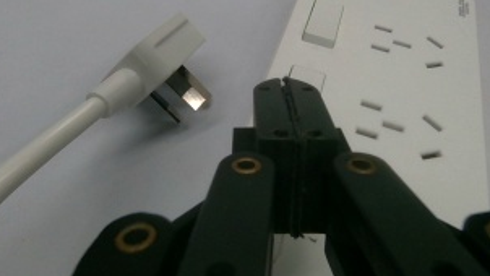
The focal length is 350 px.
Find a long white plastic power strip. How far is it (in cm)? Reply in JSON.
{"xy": [378, 44], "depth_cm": 15.3}
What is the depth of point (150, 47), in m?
0.125
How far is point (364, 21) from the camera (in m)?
0.161
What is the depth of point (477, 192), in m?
0.117
